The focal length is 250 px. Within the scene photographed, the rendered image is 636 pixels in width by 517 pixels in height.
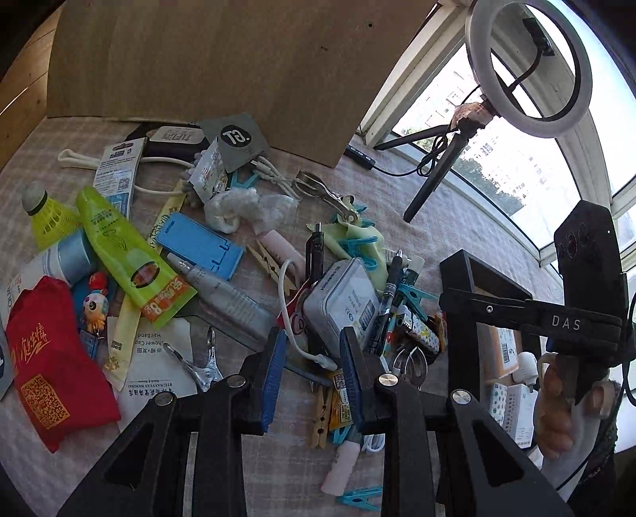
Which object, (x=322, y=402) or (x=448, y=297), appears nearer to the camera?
(x=448, y=297)

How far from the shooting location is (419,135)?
0.33 m

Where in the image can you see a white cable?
(320,360)

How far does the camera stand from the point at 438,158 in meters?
0.33

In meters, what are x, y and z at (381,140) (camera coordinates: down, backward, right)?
(-0.236, -0.390, 0.121)

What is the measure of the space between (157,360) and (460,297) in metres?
0.22

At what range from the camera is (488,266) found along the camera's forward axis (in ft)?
1.06

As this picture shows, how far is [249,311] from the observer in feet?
0.64

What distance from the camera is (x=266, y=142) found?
0.26 metres

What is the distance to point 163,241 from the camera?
17.9 cm

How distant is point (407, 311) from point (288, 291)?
0.385 feet

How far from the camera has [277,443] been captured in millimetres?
162

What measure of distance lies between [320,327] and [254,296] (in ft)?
0.22

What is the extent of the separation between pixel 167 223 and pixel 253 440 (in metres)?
0.20

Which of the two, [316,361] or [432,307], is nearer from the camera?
[316,361]

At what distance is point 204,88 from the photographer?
8.56 inches

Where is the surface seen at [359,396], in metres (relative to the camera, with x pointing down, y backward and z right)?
(0.043, -0.074, 0.015)

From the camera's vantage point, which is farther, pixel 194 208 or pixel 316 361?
pixel 194 208
